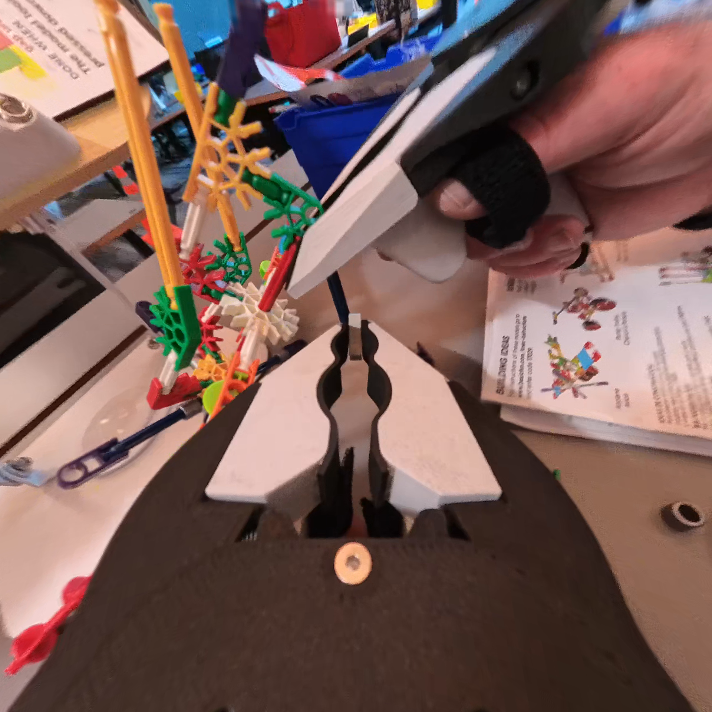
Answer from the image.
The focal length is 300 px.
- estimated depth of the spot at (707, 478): 13 cm
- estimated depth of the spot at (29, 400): 32 cm
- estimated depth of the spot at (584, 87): 9 cm
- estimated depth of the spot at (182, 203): 363 cm
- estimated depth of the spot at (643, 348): 16 cm
